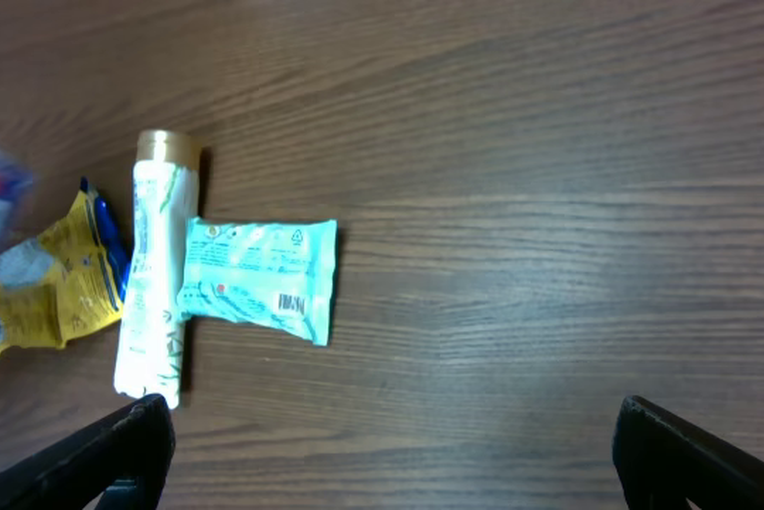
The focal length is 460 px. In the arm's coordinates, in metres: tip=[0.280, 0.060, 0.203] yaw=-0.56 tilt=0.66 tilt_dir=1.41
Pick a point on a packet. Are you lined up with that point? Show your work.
Packet: at (261, 264)
Spot straight below the gripper: (486, 363)
Error right in the picture ≈ -0.157 m
Error up in the picture ≈ 0.067 m
Picture right, in the arm's axes = (cos(yaw), sin(yaw)) = (cos(-0.56), sin(-0.56)) = (0.847, -0.531)
Picture up, in the arm's axes = (-sin(yaw), cos(yaw)) = (0.531, 0.847)
Move = error right · picture right + error up · picture up = -0.157 · (0.847, -0.531) + 0.067 · (0.531, 0.847) = (-0.097, 0.140) m
Target = tip + move = (0.280, 0.060) + (-0.097, 0.140) = (0.183, 0.200) m
Distance to move = √((-0.097)² + 0.140²) = 0.170 m
Lined up (within 0.02 m)? 0.170 ≥ 0.02, so no
